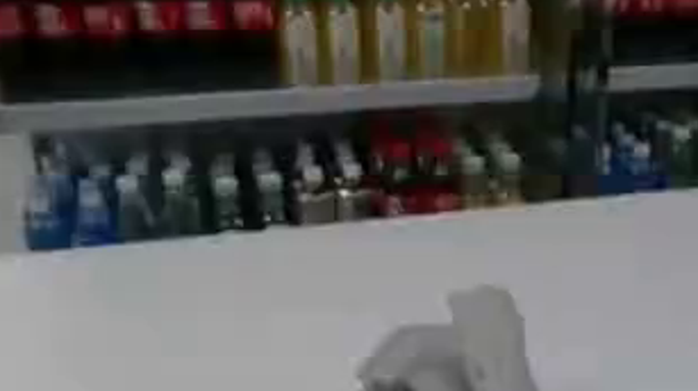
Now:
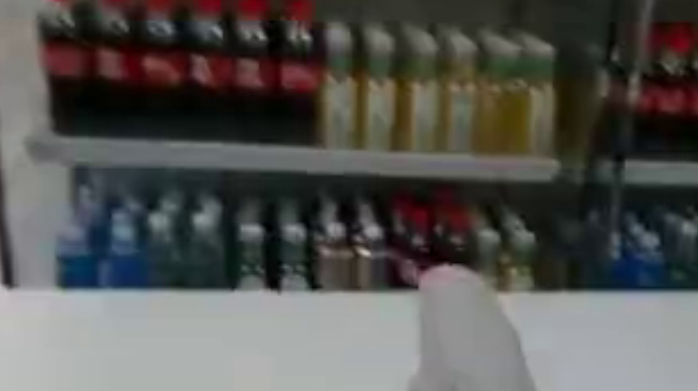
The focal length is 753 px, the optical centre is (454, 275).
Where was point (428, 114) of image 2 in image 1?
[396, 40]
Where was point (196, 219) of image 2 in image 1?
[167, 177]
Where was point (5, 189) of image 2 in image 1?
out of view
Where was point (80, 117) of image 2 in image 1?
[27, 81]
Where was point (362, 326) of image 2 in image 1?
[331, 259]
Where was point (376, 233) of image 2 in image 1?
[355, 171]
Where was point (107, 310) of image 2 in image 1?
[49, 272]
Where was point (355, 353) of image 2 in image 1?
[325, 289]
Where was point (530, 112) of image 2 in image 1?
[503, 26]
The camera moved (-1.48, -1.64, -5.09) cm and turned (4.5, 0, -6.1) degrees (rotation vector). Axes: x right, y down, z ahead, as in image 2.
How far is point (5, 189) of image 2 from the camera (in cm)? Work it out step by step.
Match in image 1: out of view, so can't triangulate
Depth by eye ≈ 112.4 cm
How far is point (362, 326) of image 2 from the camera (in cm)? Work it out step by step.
Match in image 1: (331, 259)
Lens distortion: small
With the camera's turn undone = (331, 259) rotated by (-4.5, 0, 6.1) degrees = (330, 305)
Parallax in x = 330 − 362 = -32 px
Pixels from centre = 330 − 454 = -124 px
Depth = (focal length × move right − pixels from centre × move ahead) / parallax = (753 × (-1.48) − (-124) × (-5.09)) / (-32) = (-1114.44 − 631.16) / (-32) = -1745.6 / (-32) = 54.5 cm
